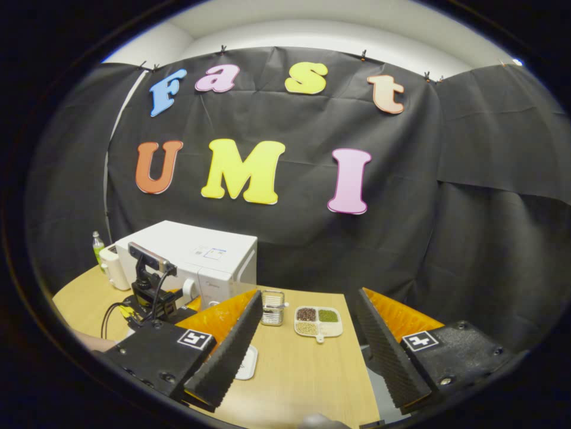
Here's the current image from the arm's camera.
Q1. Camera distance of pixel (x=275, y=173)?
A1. 32.0 inches

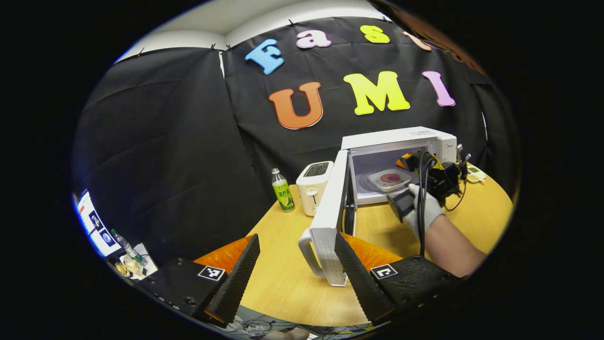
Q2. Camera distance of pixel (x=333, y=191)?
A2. 8.2 inches

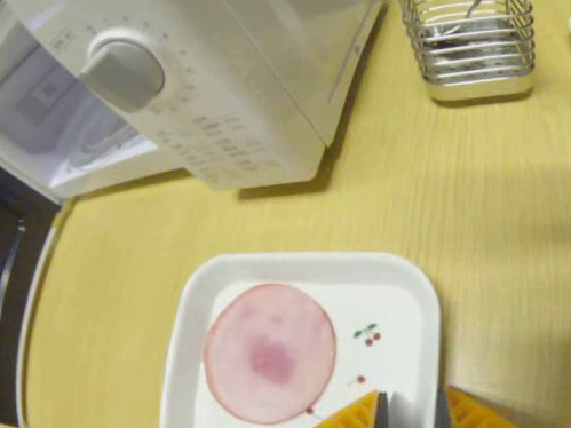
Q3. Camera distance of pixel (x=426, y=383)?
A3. 4.7 inches

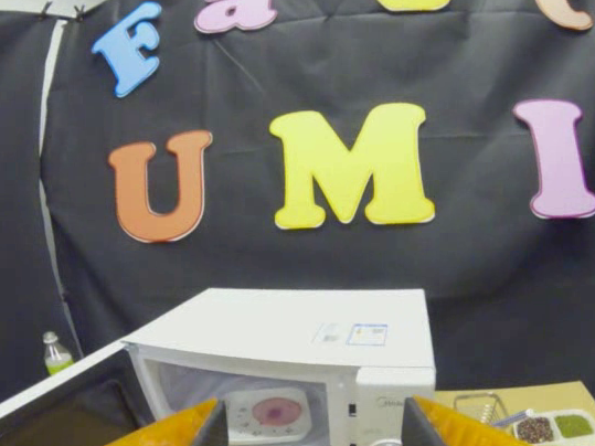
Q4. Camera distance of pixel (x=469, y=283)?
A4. 27.4 inches

